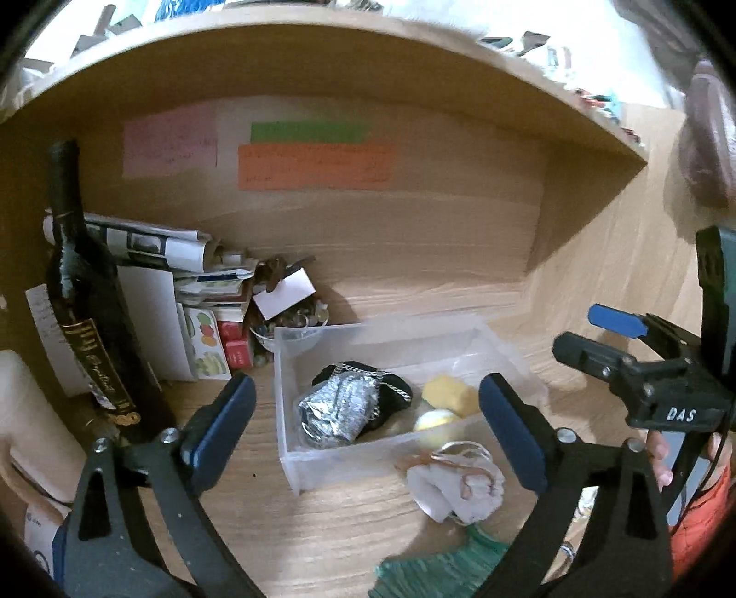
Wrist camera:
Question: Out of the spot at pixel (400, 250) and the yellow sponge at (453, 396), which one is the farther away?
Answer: the spot at pixel (400, 250)

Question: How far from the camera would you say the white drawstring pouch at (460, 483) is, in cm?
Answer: 16.8cm

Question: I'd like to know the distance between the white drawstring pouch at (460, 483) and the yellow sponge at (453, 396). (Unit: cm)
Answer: 11.8cm

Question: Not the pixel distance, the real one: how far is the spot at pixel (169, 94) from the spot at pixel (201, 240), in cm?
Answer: 17.5cm

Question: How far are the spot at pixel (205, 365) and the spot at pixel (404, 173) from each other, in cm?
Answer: 36.7cm

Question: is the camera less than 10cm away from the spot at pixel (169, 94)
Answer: no

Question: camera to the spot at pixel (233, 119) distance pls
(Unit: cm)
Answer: 27.3cm

